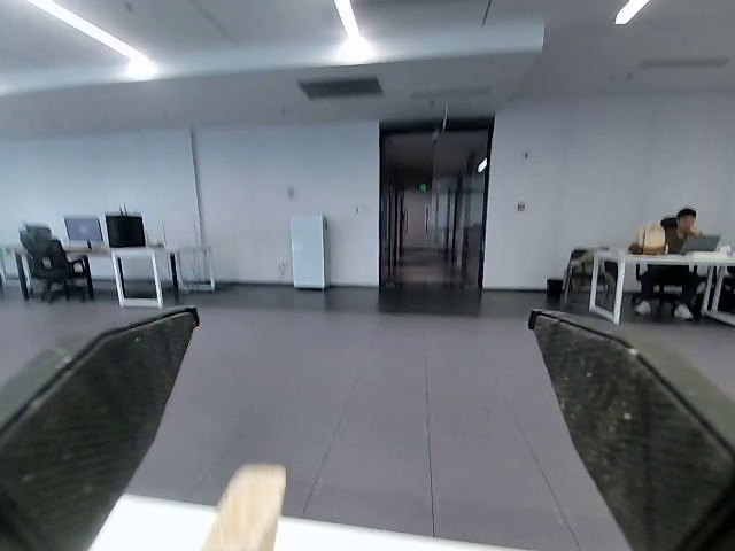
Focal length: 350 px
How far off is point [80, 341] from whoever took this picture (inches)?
approximately 2.4 inches
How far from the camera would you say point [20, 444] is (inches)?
approximately 1.9 inches
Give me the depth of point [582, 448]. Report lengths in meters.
approximately 0.074 meters
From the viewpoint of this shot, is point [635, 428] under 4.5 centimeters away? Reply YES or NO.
NO
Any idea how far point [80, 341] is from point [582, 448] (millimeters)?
approximately 100 millimeters
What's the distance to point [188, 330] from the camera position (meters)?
approximately 0.096 meters
